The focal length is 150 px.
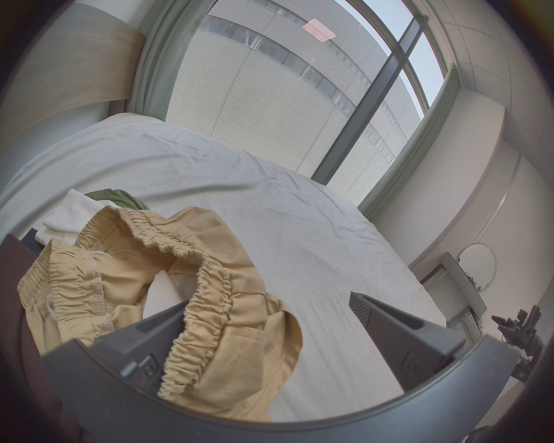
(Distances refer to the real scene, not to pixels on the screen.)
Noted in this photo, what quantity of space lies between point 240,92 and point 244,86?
0.173 feet

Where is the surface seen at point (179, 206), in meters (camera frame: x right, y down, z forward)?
(-0.201, -0.032, 0.275)

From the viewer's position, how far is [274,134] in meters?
1.07

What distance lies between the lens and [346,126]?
1.14m

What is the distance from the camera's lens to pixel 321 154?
1305 mm

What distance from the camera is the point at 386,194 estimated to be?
5.082 ft

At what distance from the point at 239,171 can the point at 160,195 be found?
35.2 cm

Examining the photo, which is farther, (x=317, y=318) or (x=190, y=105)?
(x=190, y=105)

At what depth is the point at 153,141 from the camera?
41.5cm

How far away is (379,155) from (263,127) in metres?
1.25

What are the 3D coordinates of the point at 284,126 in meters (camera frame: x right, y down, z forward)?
(0.064, -0.743, 1.045)

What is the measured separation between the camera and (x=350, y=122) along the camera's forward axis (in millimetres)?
1112

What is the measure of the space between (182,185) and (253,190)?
9.07 inches

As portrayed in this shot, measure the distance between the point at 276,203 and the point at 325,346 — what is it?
16.63 inches

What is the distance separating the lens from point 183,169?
1.248ft

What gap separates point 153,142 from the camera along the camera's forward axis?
40.8 centimetres

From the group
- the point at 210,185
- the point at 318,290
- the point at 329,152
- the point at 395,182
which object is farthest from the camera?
the point at 395,182

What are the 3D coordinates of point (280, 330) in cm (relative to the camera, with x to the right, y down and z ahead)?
(0.4, 11.9, 14.1)

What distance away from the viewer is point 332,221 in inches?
26.14

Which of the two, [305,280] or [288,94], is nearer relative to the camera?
[305,280]

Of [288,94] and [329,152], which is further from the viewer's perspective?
[329,152]

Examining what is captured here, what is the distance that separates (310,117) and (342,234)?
1002mm

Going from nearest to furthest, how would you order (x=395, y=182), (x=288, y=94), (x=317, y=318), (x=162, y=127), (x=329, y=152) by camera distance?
(x=317, y=318), (x=162, y=127), (x=288, y=94), (x=329, y=152), (x=395, y=182)
